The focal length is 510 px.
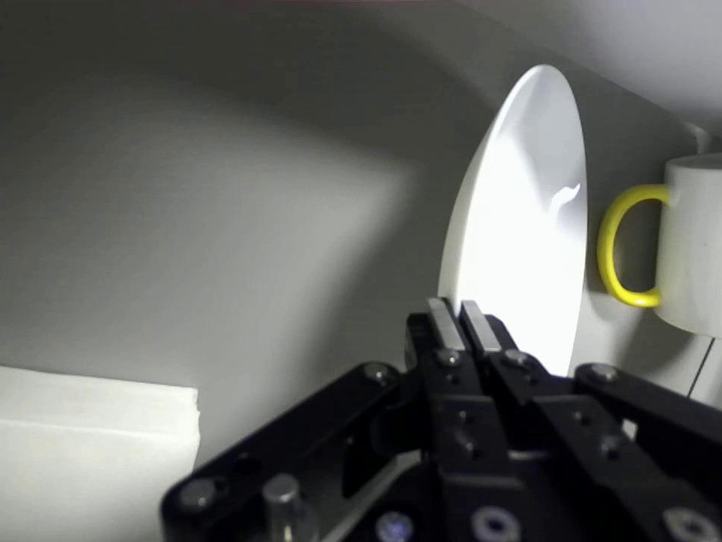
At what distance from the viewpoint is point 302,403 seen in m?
0.11

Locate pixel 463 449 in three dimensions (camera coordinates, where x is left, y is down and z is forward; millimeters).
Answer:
(-17, 30, 87)

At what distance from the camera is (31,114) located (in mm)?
204

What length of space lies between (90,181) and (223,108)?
65 mm

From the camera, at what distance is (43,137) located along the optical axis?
0.681 ft

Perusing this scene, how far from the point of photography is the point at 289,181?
0.25 metres

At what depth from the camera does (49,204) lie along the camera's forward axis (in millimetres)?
215

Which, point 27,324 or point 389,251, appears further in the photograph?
point 389,251

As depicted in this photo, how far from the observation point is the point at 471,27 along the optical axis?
260 mm

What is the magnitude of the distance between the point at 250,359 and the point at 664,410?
19.7 centimetres

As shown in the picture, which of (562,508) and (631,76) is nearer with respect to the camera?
(562,508)

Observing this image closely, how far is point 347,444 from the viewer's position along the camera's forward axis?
0.340 feet

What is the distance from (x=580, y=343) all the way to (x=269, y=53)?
0.26 metres

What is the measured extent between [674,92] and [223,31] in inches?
9.44

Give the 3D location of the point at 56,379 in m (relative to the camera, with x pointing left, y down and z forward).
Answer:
(0.137, 0.048, 0.228)

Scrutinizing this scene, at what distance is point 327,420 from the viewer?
0.10m

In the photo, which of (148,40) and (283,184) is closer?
(148,40)

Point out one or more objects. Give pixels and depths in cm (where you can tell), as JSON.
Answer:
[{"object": "white plate", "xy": [526, 225]}, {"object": "yellow handle", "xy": [610, 241], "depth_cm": 31.8}]
